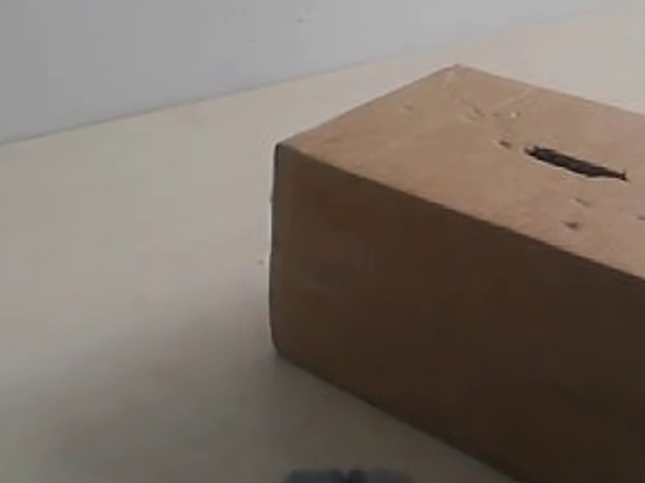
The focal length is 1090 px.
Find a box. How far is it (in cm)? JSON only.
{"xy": [583, 288], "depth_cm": 37.1}
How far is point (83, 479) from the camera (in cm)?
42.4
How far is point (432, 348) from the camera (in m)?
0.430
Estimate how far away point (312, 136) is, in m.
0.447
